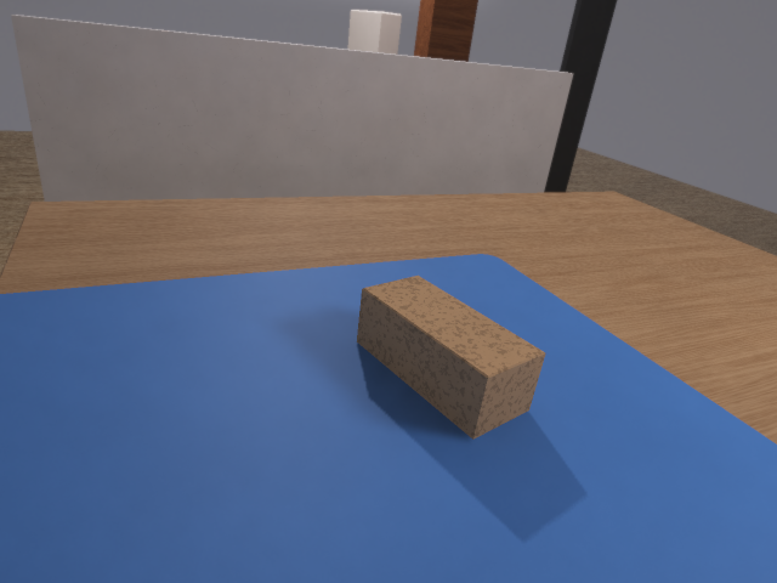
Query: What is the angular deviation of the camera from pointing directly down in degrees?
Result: 64
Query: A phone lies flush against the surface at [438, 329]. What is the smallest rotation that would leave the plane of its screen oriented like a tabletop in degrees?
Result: 0
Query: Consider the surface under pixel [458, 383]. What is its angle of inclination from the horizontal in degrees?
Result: 90
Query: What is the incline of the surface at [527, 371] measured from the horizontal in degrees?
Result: 90
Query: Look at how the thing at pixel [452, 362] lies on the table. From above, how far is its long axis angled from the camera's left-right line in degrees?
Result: 52
